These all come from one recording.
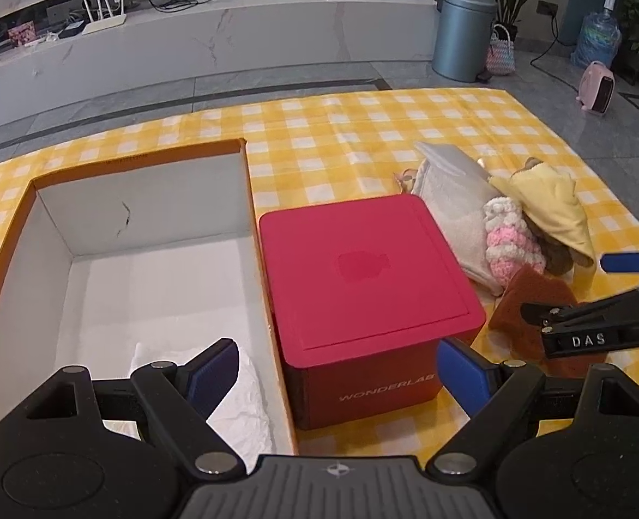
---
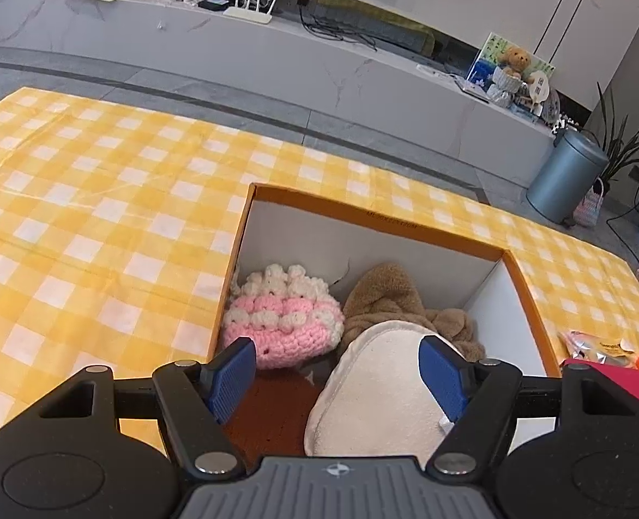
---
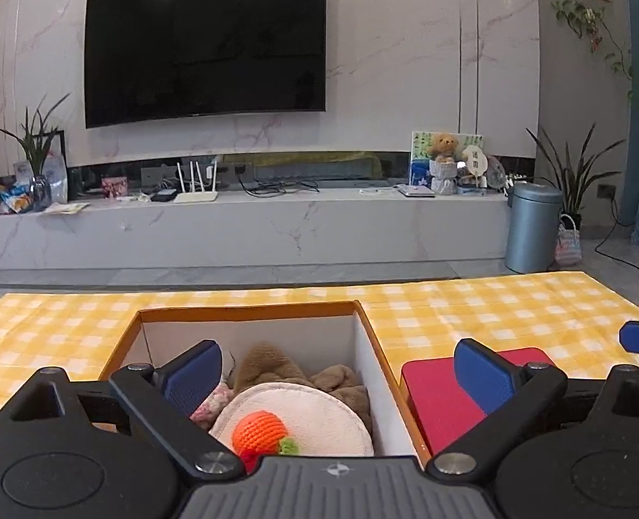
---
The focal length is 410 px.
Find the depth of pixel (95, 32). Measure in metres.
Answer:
It's about 1.58 meters away.
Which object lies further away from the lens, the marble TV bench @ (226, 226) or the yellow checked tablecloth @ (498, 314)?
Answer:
The marble TV bench lies farther out.
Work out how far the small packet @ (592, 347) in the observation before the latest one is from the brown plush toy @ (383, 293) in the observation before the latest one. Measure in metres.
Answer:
Roughly 0.28 meters in a straight line.
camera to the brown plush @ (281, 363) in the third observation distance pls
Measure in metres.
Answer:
Estimated at 0.37 meters.
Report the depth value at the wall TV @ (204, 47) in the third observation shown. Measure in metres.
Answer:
About 1.66 meters.
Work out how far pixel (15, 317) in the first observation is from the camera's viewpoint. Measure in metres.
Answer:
The depth is 0.26 meters.
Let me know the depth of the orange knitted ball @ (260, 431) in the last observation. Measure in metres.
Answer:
0.25 meters, roughly.
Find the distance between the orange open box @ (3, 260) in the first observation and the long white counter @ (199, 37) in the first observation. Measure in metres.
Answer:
About 1.57 meters.
